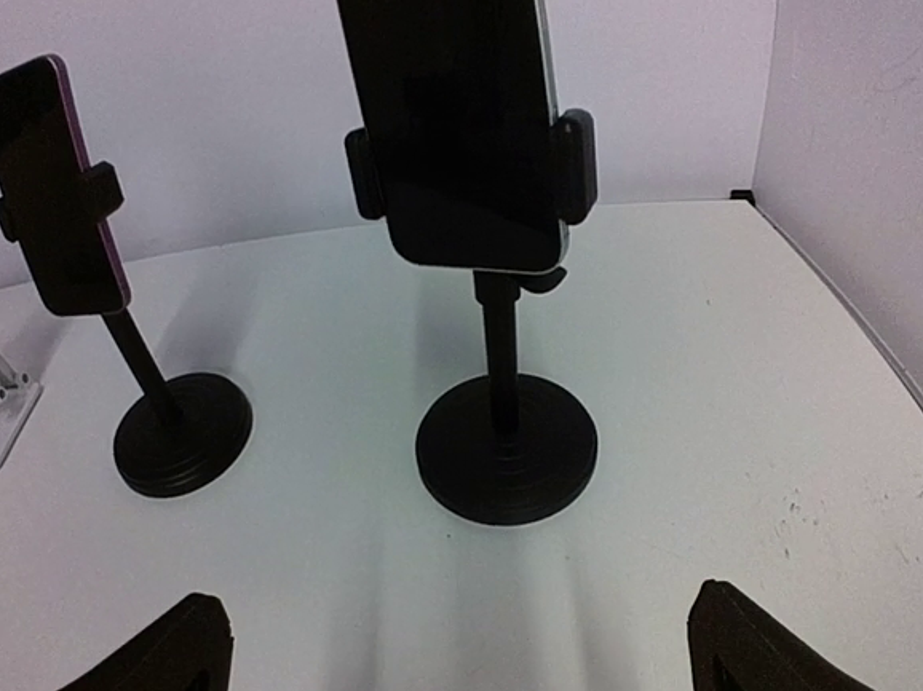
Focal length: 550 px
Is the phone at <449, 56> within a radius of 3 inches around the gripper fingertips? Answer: No
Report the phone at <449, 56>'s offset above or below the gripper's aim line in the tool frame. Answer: 4.0 inches up
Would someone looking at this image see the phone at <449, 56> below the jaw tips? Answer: No
